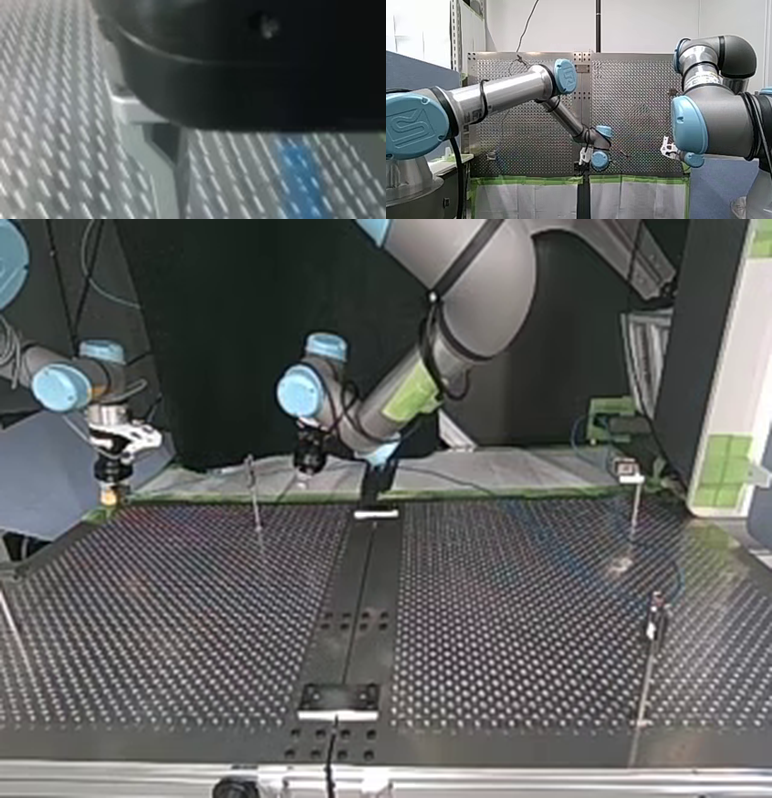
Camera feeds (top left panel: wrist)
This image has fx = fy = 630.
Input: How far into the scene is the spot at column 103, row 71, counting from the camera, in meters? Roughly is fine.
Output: approx. 0.47 meters
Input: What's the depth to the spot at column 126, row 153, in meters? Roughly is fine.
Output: approx. 0.37 meters
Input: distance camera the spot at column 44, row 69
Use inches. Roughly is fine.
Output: approx. 18 inches
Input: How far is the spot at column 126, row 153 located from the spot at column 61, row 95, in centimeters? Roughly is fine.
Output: approx. 8 centimeters
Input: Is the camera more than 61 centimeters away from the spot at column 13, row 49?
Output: no
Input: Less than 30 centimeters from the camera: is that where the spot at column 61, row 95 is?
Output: no
